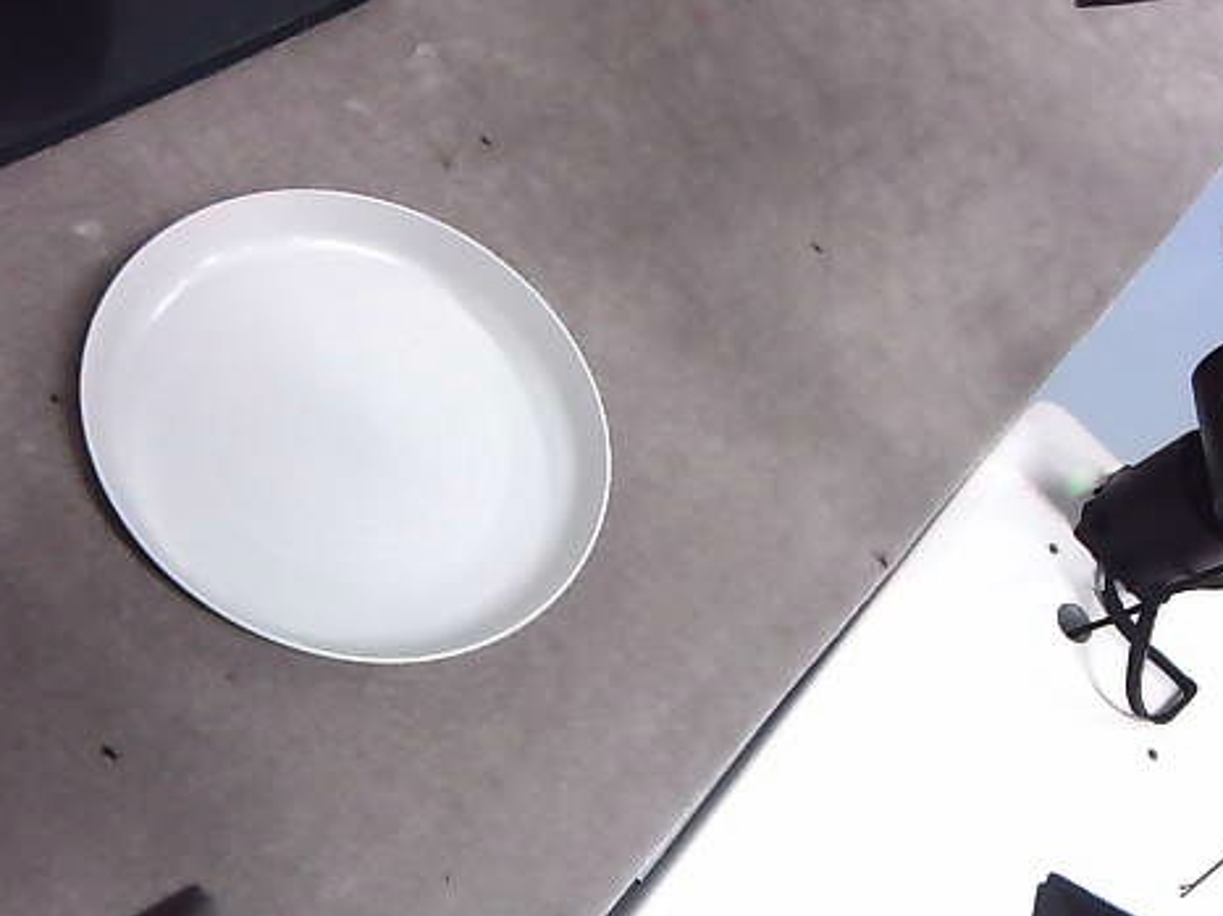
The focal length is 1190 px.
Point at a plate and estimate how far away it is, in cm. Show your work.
Pixel: (350, 429)
Edge pixels: (104, 305), (590, 548)
Apparent size = sqrt((590 - 104)^2 + (548 - 305)^2) = 543 px
True size ≈ 18.6 cm
Depth = focal length * true size / apparent size = 1190 * 18.6 / 543 = 40.8 cm
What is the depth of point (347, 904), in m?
0.383
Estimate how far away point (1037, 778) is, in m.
0.518
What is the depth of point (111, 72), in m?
0.443
